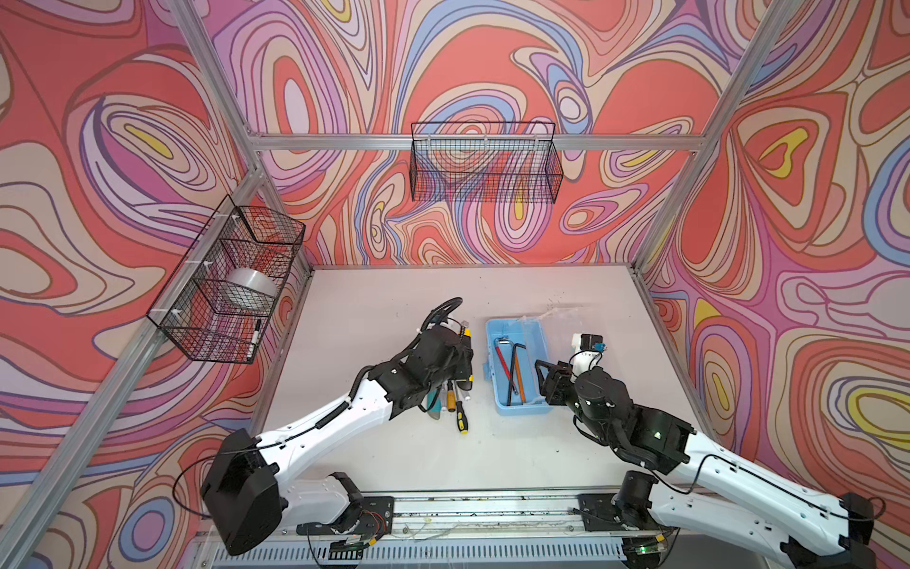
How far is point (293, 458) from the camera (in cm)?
42.7
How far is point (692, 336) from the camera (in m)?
0.999
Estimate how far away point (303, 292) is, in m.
1.220
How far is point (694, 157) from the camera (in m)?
0.946
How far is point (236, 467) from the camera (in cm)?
45.6
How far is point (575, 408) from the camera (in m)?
0.609
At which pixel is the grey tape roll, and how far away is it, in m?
(251, 290), 0.709 m
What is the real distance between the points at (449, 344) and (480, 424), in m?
0.380
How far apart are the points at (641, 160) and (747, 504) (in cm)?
86.6
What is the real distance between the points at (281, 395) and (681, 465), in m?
0.917
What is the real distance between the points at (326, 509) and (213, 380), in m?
0.436
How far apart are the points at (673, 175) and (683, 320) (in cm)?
43.1
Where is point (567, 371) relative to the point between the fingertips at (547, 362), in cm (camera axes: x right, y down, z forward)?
1.3, 0.0, -9.1
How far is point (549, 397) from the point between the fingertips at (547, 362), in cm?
10.9
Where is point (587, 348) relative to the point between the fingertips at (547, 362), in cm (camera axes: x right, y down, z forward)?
4.2, -4.6, -11.8
